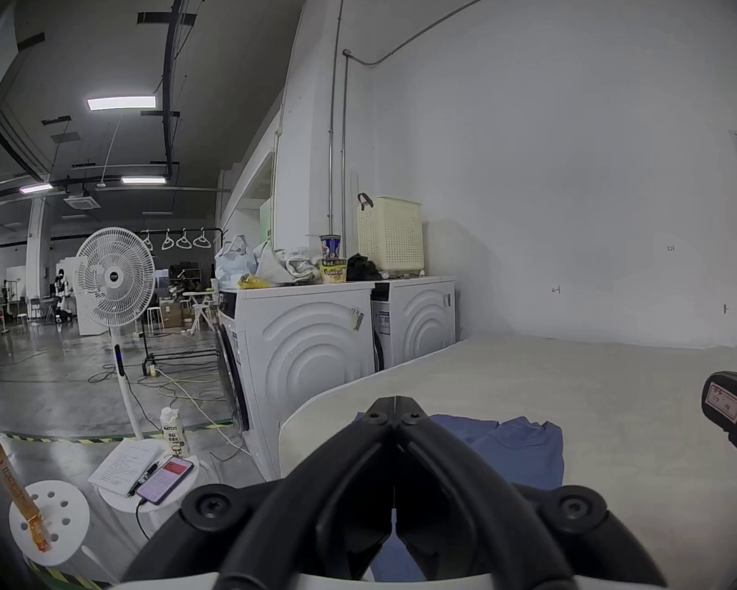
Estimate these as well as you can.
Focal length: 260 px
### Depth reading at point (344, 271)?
about 1.097 m

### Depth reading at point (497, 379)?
about 0.750 m

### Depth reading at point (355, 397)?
about 0.749 m

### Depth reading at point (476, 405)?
about 0.618 m

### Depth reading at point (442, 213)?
about 1.694 m

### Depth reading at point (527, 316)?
about 1.270 m

